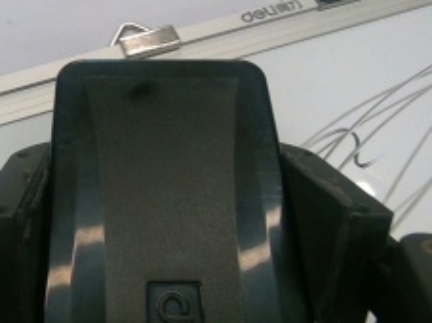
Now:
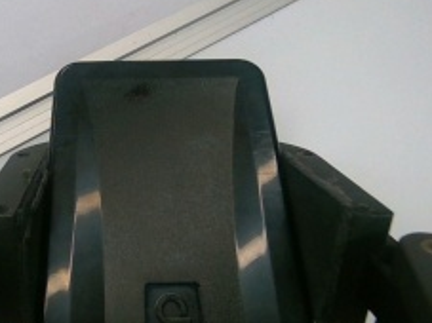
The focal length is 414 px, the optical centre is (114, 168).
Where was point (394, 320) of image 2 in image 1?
on the gripper
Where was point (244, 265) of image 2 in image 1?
moved
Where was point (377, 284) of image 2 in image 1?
on the gripper
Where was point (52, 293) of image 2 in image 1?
moved
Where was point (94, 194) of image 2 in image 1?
moved
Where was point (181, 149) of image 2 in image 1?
moved
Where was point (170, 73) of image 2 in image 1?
on the gripper
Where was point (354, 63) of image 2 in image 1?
out of view
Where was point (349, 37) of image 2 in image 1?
out of view
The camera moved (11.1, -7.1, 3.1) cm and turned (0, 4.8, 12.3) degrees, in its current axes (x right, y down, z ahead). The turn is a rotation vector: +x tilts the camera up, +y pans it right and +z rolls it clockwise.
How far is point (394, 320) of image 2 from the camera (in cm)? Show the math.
In image 1: it moves with the camera, so can't triangulate
Depth by eye ≈ 6.0 cm
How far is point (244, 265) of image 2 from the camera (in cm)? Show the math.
In image 1: it moved, so can't triangulate
Depth by eye ≈ 7.3 cm
